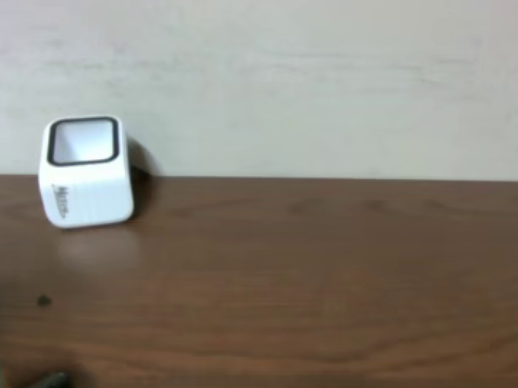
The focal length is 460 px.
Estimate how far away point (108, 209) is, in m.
0.48
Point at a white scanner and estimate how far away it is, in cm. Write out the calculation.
Location: (87, 171)
Opposite edges: (39, 176), (128, 167)
Size in the image = √((128 - 39)² + (176 - 167)²) = 89 px
True size ≈ 8.5 cm
Depth = focal length × true size / size in the image = 460 × 8.5 / 89 = 43.9 cm
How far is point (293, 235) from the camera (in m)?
0.48
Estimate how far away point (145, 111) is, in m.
0.57
